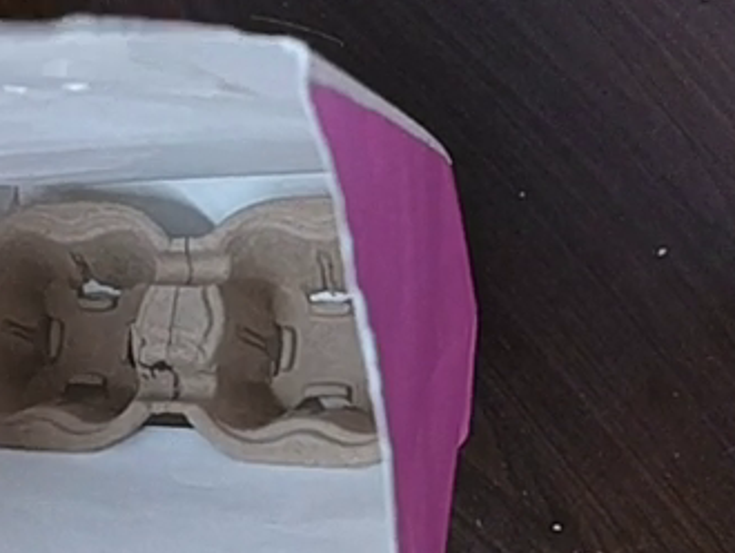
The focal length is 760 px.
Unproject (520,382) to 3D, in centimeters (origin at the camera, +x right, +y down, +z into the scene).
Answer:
(7.3, 5.0, 35.5)

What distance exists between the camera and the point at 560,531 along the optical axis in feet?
1.105

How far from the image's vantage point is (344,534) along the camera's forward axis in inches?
8.74

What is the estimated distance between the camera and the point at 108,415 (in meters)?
0.289

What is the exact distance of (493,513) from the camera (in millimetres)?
338

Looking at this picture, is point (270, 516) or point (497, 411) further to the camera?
point (497, 411)

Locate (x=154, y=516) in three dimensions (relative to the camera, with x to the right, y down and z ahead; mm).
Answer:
(-71, 78, 234)

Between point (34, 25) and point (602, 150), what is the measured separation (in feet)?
1.087

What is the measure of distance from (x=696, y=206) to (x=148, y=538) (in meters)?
0.318

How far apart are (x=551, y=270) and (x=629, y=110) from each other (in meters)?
0.107

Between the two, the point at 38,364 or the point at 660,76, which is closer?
the point at 38,364

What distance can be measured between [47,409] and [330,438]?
0.377 ft

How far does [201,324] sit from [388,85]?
0.174m

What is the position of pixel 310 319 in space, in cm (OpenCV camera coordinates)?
(-2.4, 1.8, 32.0)

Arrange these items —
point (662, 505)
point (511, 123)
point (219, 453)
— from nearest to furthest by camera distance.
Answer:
point (219, 453), point (662, 505), point (511, 123)

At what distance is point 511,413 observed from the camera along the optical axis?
0.351 m

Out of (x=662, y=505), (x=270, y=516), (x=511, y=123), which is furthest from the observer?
(x=511, y=123)

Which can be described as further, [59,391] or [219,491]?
[59,391]

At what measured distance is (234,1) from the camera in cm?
40.8

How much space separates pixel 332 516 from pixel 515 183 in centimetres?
21.2

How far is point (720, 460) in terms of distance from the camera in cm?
34.7

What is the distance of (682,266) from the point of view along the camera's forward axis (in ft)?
1.224

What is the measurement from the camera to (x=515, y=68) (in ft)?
1.313
